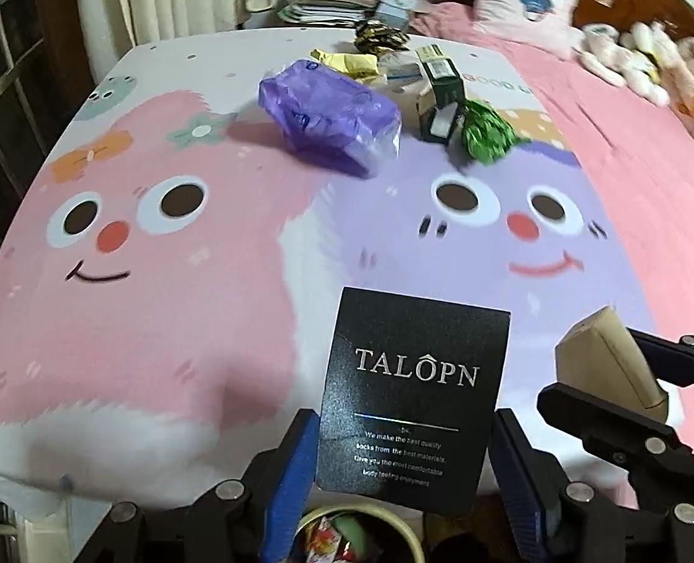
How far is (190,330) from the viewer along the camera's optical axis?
0.248 metres

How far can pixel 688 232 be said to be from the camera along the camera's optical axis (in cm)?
59.2

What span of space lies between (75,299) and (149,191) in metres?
0.119

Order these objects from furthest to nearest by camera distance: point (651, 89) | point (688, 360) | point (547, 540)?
point (651, 89), point (688, 360), point (547, 540)

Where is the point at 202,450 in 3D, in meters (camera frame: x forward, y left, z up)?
(0.207, 0.092, -0.100)

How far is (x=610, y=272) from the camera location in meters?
0.307

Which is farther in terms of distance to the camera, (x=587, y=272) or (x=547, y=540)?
(x=587, y=272)

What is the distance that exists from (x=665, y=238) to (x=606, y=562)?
79.3 centimetres

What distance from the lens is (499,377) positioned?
117 millimetres

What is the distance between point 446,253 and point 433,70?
0.604ft

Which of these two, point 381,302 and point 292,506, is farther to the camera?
point 381,302

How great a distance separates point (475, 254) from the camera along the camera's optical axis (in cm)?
29.9

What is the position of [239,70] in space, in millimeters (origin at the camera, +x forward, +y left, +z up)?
(440, 150, 283)

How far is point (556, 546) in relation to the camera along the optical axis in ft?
0.177

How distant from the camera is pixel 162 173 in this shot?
12.92 inches

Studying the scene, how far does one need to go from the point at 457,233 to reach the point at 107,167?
0.359m

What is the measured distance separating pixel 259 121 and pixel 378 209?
6.92 inches

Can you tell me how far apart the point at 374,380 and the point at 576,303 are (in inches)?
9.66

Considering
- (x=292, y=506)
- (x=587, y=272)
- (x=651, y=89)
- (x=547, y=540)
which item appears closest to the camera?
(x=547, y=540)

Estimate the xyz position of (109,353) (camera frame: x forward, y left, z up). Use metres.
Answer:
(0.234, 0.174, -0.046)

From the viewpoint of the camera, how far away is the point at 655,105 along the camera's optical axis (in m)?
0.996

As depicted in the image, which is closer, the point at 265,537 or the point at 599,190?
the point at 265,537

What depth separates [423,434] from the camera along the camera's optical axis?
11.4 centimetres
